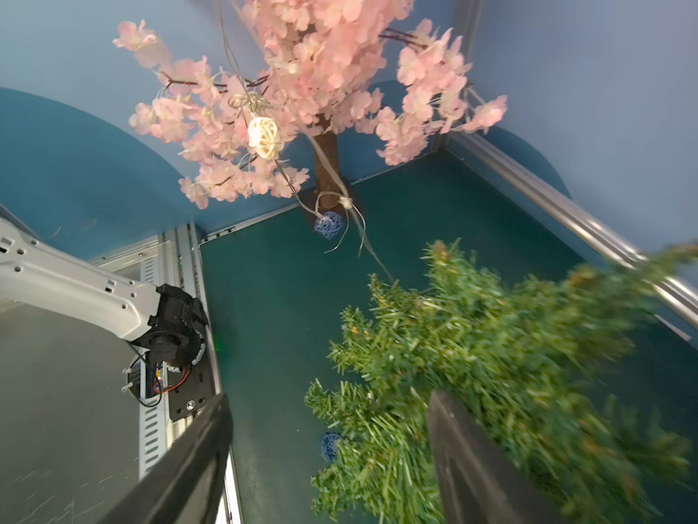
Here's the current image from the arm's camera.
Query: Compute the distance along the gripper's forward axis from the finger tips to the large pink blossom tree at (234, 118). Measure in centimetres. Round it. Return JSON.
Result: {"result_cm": 34}
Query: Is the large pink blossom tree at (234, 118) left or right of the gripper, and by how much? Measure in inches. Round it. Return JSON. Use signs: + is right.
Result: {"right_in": -5}
